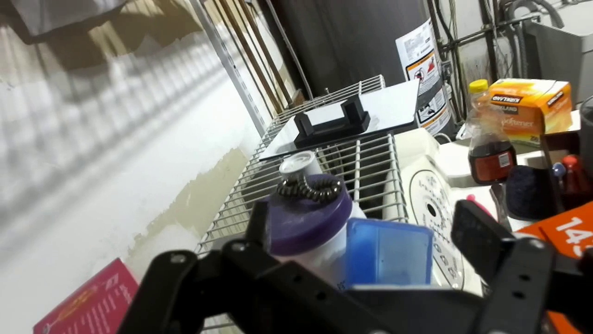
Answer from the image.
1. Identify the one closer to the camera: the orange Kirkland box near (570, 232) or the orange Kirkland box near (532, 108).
The orange Kirkland box near (570, 232)
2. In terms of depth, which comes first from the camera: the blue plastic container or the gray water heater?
The blue plastic container
